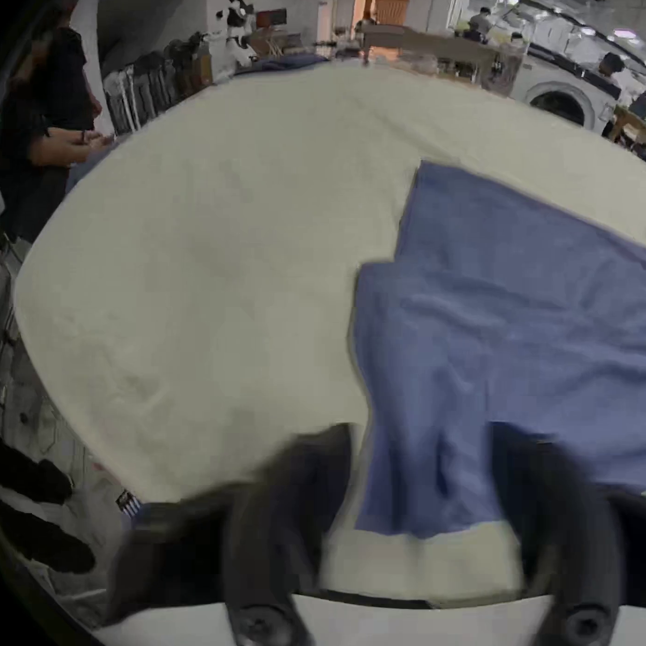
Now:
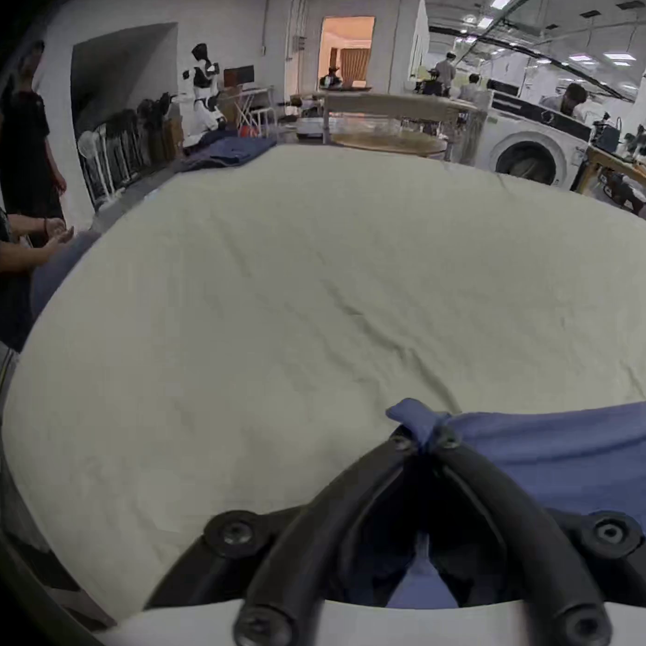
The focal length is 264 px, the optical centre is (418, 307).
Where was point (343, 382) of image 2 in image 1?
[398, 163]
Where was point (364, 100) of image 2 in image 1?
[404, 38]
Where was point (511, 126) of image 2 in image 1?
[545, 74]
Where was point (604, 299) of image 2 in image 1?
[613, 191]
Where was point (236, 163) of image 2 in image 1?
[291, 69]
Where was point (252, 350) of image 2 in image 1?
[323, 145]
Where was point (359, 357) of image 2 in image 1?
[411, 154]
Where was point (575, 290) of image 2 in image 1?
[587, 175]
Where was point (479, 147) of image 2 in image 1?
[512, 92]
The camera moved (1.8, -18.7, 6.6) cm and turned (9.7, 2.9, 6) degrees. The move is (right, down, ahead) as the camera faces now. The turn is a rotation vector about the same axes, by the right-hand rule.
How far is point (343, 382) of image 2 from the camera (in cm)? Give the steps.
Match in image 1: (398, 163)
Lens distortion: too large to triangulate
Depth ≈ 23.8 cm
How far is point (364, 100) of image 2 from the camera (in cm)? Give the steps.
Match in image 1: (404, 38)
Lens distortion: too large to triangulate
Depth ≈ 104.7 cm
